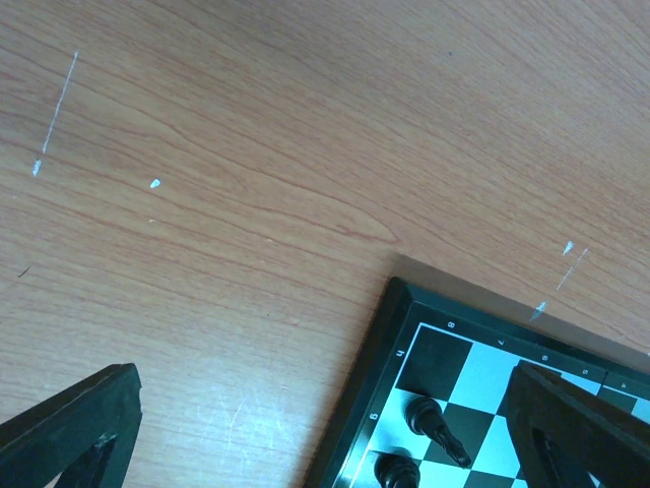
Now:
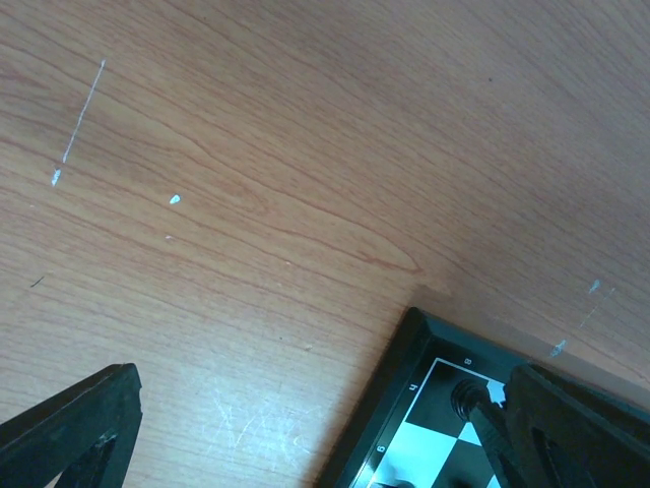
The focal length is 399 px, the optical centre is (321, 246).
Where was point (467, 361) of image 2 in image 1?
[450, 324]
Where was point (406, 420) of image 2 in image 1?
[396, 386]
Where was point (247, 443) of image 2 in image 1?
[243, 422]
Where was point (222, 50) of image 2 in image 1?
[191, 37]
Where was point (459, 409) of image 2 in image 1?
[446, 371]
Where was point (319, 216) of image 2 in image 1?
[296, 192]
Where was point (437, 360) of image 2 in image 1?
[421, 325]
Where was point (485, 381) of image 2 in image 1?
[470, 344]
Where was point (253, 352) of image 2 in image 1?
[242, 330]
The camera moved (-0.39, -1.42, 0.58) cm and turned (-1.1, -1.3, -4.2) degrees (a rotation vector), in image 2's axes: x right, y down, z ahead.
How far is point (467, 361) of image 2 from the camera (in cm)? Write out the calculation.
In image 1: (450, 324)
Lens distortion: small
Corrected for the turn = (450, 324) rotated by (1.1, 1.3, 4.2) degrees = (454, 326)
Shift in y = 326 - 361 = -35 px
Pixels from centre = 326 - 246 = 80 px
Depth = (focal length * move down - pixels from centre * move ahead) / shift = (399 * (-1.42) - 80 * 0.58) / (-35) = (-566.58 - 46.4) / (-35) = -612.98 / (-35) = 17.5 cm
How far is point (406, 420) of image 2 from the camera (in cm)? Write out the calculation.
In image 1: (396, 386)
Lens distortion: small
Corrected for the turn = (396, 386) rotated by (1.1, 1.3, 4.2) degrees = (395, 383)
Shift in y = 383 - 420 = -37 px
Pixels from centre = 383 - 246 = 137 px
Depth = (focal length * move down - pixels from centre * move ahead) / shift = (399 * (-1.42) - 137 * 0.58) / (-37) = (-566.58 - 79.46) / (-37) = -646.04 / (-37) = 17.5 cm
